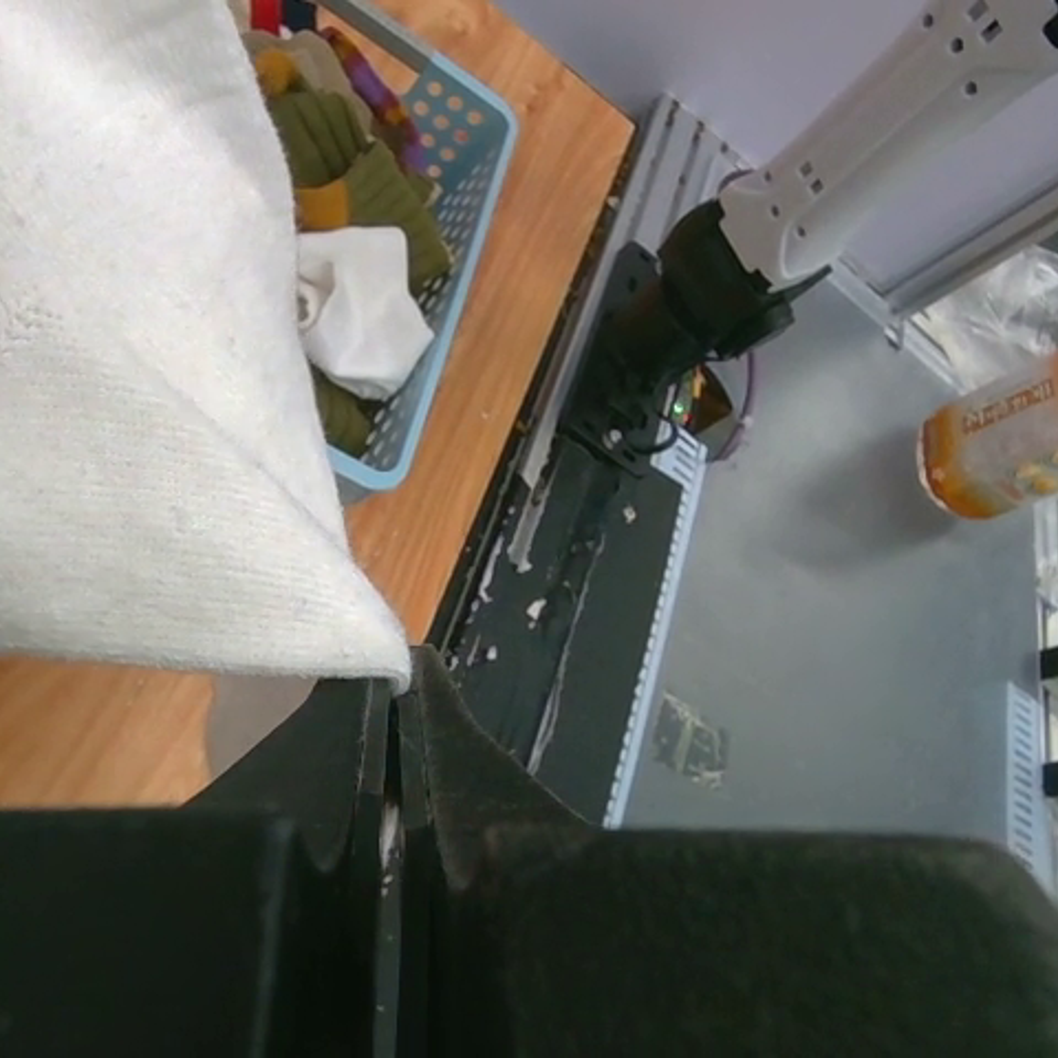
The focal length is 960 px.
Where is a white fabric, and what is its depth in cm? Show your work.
Position in the image: (362, 320)
Endpoints: (351, 227), (375, 397)
Size in the image = √((375 − 351)² + (397 − 227)²) = 172 px
Physical size ≈ 8.3 cm
Depth = focal length × physical size ÷ size in the image = 960 × 8.3 ÷ 172 = 46.3 cm
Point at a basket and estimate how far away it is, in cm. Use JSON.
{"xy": [459, 111], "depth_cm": 57.4}
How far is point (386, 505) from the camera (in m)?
0.53
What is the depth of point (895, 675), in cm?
69.9
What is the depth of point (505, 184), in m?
0.68
